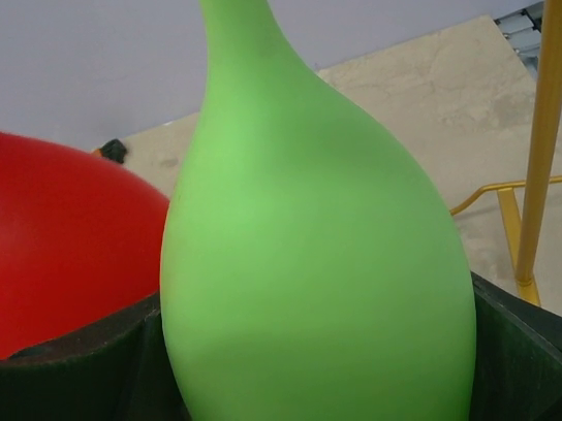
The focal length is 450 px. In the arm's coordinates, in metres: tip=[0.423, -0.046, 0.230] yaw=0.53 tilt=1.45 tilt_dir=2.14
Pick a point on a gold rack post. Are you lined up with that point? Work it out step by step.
Gold rack post: pixel (554, 81)
Spot straight below the gripper: (420, 386)
Offset right in the picture ≈ 0.085 m
Offset up in the picture ≈ 0.058 m
Picture right, in the arm's axes = (cos(yaw), sin(yaw)) = (cos(0.53), sin(0.53)) = (0.863, 0.506)
Picture up, in the arm's axes = (-sin(yaw), cos(yaw)) = (-0.506, 0.863)
Move = offset right * picture right + offset up * picture up = 0.085 * (0.863, 0.506) + 0.058 * (-0.506, 0.863) = (0.044, 0.093) m
New position = tip + move = (0.423, -0.046) + (0.044, 0.093) = (0.467, 0.047) m
Distance to move = sqrt(0.044^2 + 0.093^2) = 0.103 m
Lined up (within 0.02 m)? 0.103 >= 0.02, so no
